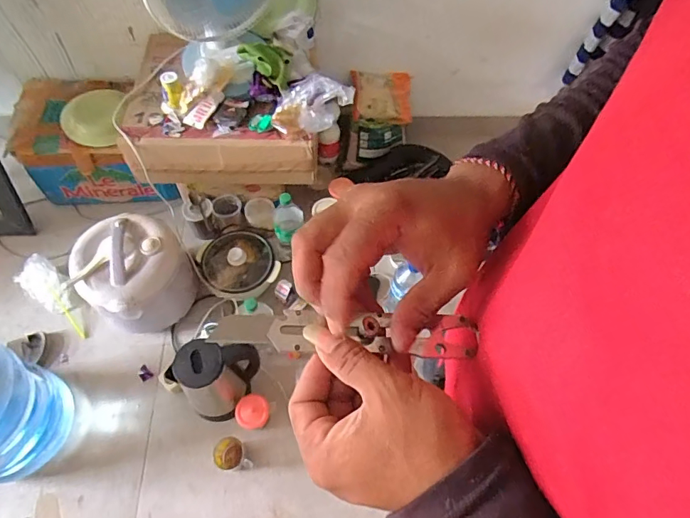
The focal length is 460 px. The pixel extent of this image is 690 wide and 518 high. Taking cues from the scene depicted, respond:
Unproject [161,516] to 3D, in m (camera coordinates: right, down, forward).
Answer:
(-0.415, 0.584, 1.052)

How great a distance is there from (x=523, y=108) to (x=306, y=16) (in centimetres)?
82.5

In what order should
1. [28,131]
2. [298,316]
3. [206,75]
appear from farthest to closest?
[28,131]
[206,75]
[298,316]

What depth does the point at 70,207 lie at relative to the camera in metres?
1.47

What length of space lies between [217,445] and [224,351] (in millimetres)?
233

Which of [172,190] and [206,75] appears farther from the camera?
[172,190]

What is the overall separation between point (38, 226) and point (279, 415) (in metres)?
0.99

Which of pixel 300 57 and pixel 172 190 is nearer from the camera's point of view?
pixel 300 57

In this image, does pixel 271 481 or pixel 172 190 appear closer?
pixel 271 481

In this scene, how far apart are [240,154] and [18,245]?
0.80 meters

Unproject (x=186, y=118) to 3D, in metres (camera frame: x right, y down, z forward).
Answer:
(-0.379, -0.335, 1.107)

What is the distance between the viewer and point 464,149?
1.60m

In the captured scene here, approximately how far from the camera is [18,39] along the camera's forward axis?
1234 mm

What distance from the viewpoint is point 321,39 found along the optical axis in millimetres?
1243

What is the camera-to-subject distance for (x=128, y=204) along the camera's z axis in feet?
4.87

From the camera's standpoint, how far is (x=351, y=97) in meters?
1.06

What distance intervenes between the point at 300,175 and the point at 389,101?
42.7cm

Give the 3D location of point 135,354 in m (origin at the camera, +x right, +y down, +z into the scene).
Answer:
(-0.561, 0.256, 1.244)

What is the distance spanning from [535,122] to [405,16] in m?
1.09

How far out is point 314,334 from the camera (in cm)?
27.4

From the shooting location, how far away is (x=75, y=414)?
3.710 feet

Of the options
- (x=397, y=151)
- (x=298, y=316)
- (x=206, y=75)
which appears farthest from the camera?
(x=397, y=151)

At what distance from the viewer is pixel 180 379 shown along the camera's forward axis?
993 millimetres
